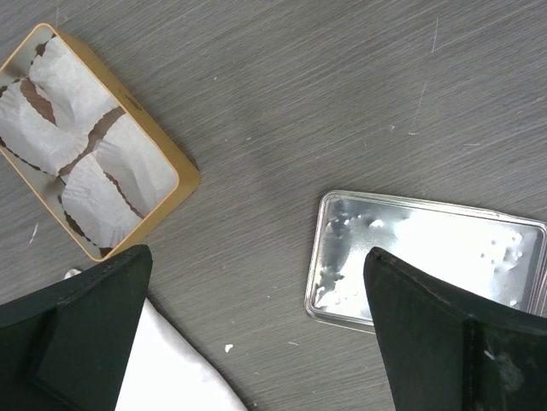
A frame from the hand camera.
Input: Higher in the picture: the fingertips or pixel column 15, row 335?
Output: the fingertips
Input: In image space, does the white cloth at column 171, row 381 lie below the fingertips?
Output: yes
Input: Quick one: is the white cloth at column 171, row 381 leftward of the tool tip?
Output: yes
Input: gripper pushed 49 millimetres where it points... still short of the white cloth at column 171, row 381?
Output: no
